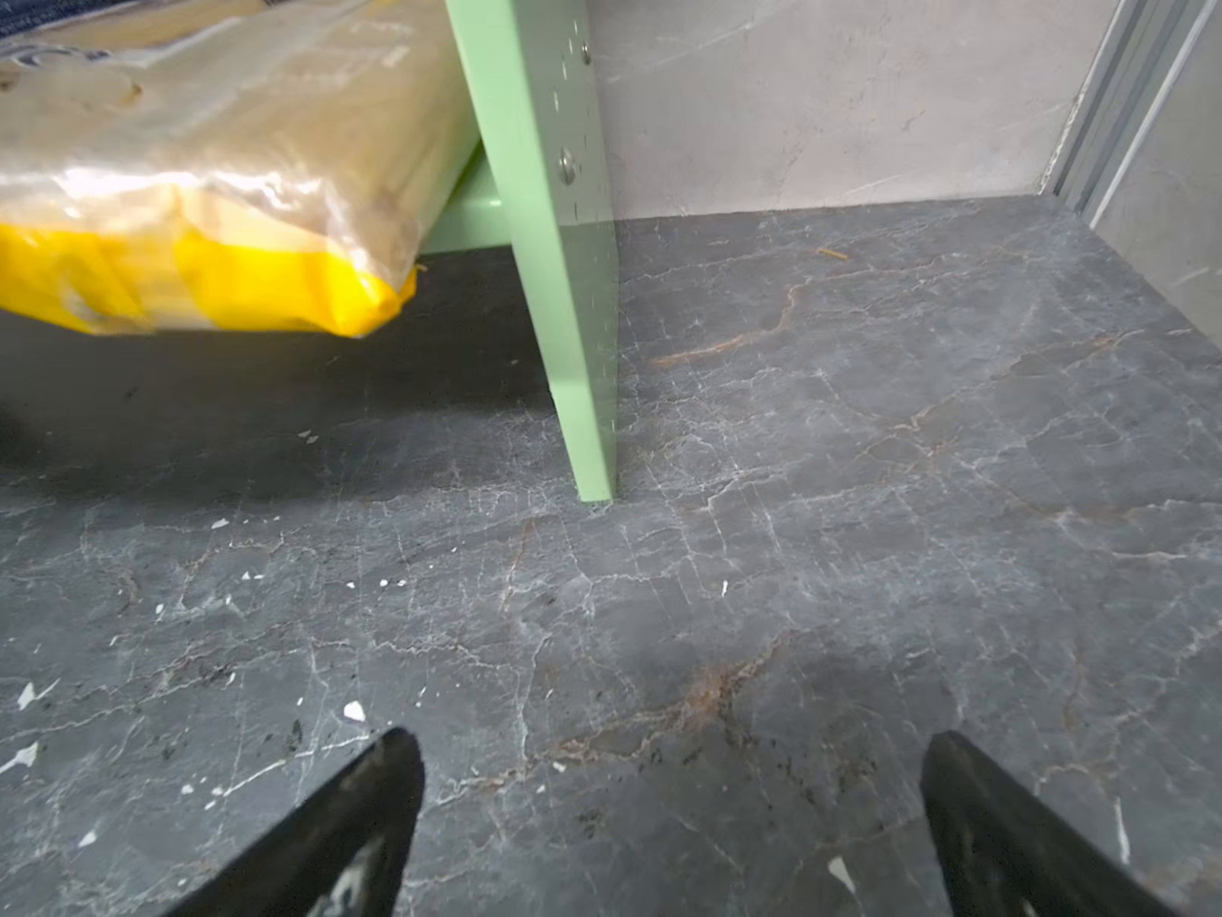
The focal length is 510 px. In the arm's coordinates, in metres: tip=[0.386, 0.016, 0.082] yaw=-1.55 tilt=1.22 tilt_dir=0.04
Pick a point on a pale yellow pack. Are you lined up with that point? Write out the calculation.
Pale yellow pack: pixel (220, 154)
Going straight down, the gripper lands at: (683, 834)
Gap right in the image ≈ -0.070 m
Gap up in the image ≈ 0.064 m
Image right, in the arm's axes = (cos(yaw), sin(yaw)) = (cos(-1.55), sin(-1.55)) = (0.021, -1.000)
Image up, in the arm's axes = (-sin(yaw), cos(yaw)) = (1.000, 0.021)
Move = gap right × image right + gap up × image up = -0.070 × (0.021, -1.000) + 0.064 × (1.000, 0.021) = (0.063, 0.071) m
Target = tip + move = (0.386, 0.016) + (0.063, 0.071) = (0.449, 0.087) m
Distance to move = √(0.063² + 0.071²) = 0.095 m
Lined up (within 0.02 m)? 0.095 ≥ 0.02, so no
